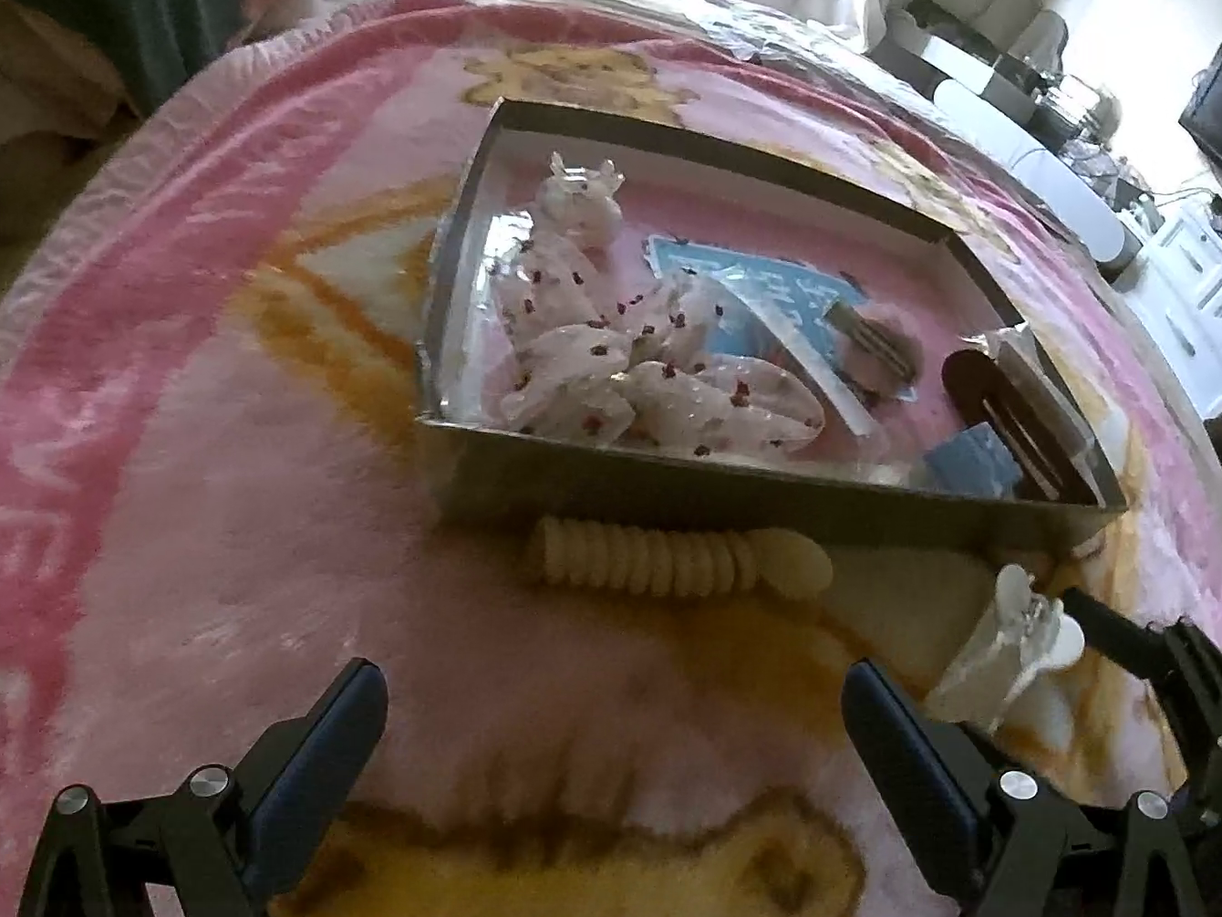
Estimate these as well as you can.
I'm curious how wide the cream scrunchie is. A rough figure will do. 2 cm
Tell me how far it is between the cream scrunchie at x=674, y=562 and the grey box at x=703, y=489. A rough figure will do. 2 cm
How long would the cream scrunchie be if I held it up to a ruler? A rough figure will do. 8 cm
